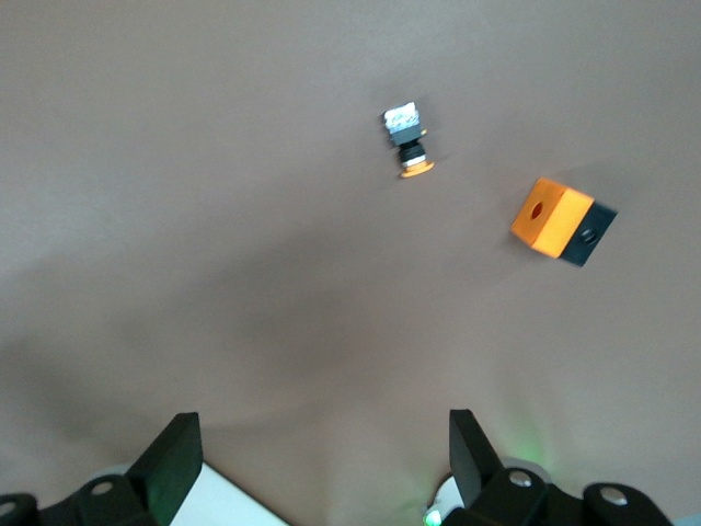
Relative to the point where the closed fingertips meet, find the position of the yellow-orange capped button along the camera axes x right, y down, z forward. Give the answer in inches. [2.8, -7.7, 12.2]
